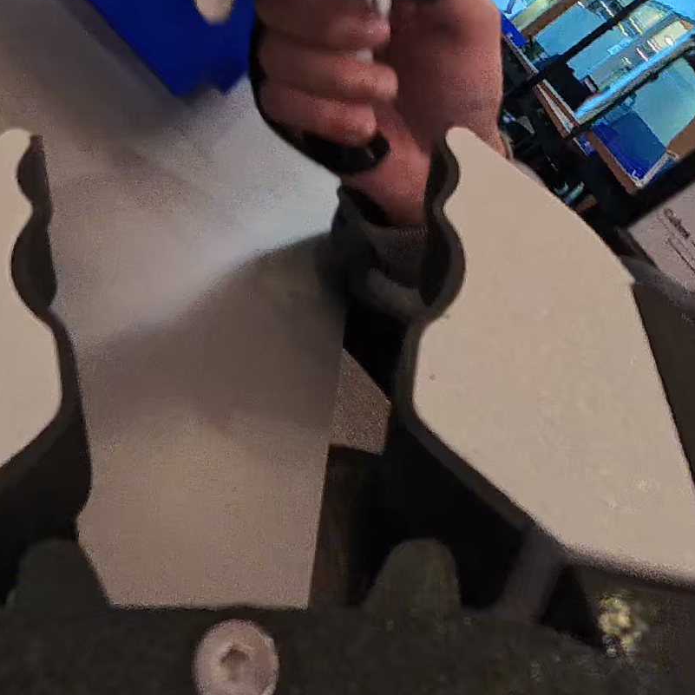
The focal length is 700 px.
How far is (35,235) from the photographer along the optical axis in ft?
0.302

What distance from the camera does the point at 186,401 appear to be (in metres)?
0.281

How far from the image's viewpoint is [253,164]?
1.469ft

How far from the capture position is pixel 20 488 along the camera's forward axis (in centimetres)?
6.8

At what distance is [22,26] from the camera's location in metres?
0.312

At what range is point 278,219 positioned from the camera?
434 mm

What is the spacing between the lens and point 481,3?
0.256 m
